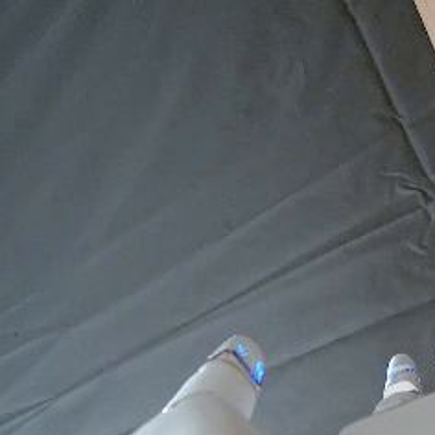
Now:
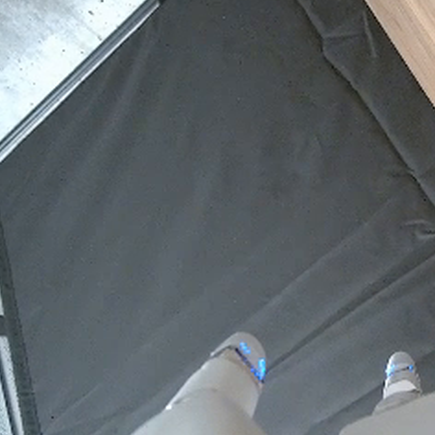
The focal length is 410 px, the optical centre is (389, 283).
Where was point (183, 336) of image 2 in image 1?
[132, 256]
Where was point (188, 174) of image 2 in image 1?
[155, 77]
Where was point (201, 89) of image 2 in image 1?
out of view
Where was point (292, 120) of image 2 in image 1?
[277, 37]
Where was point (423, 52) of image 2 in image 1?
out of view
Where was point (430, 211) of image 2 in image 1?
[414, 165]
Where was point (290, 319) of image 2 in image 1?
[249, 257]
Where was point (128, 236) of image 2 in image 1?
[81, 137]
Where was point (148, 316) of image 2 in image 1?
[96, 228]
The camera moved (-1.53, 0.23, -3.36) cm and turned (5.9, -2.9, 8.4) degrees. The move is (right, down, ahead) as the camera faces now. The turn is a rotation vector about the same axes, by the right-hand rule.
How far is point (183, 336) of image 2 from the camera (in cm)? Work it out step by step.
Match in image 1: (132, 256)
Lens distortion: small, but non-square pixels can throw off triangulation
Estimated depth ~ 66.4 cm
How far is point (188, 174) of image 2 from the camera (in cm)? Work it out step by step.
Match in image 1: (155, 77)
Lens distortion: small, but non-square pixels can throw off triangulation
Estimated depth ~ 73.0 cm
